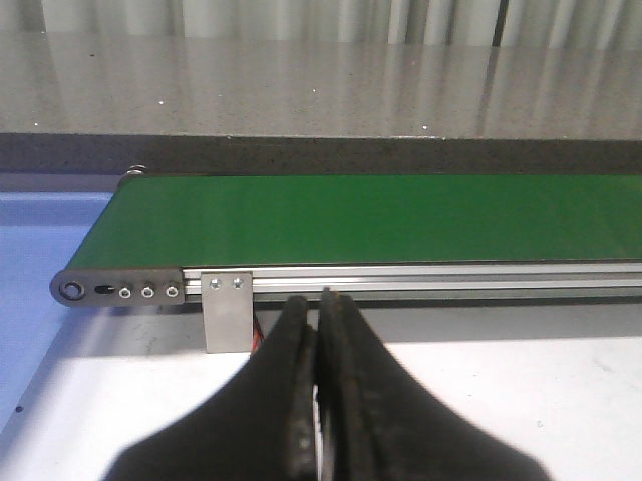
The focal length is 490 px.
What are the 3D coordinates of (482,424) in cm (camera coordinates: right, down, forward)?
(10.1, 13.0, 31.2)

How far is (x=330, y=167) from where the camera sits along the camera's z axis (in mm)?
512

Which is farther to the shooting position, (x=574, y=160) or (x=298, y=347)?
(x=574, y=160)

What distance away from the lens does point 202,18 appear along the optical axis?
1038 millimetres

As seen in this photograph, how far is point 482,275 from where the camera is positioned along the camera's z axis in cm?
34.6

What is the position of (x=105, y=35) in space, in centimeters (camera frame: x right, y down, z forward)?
(-44.6, -37.7, 102.3)

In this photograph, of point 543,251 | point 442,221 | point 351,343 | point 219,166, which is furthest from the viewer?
point 219,166

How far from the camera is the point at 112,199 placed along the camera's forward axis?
0.41m

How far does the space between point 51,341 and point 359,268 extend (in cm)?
22.7

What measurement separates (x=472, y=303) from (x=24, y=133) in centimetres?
44.1

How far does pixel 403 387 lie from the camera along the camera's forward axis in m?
0.08

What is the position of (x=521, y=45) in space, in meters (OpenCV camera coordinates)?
(0.451, -0.392, 1.124)

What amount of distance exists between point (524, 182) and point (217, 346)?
0.31 m

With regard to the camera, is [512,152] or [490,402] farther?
[512,152]

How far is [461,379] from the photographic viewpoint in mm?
342

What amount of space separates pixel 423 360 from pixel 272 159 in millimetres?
252

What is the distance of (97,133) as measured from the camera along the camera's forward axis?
0.48m

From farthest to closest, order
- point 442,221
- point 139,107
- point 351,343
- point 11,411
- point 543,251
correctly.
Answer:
point 139,107
point 442,221
point 543,251
point 11,411
point 351,343

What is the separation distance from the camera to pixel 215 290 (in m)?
0.33

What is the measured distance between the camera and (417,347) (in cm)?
36.8

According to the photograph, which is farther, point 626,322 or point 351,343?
point 626,322

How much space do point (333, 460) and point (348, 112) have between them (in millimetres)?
519

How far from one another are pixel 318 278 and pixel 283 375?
0.833ft
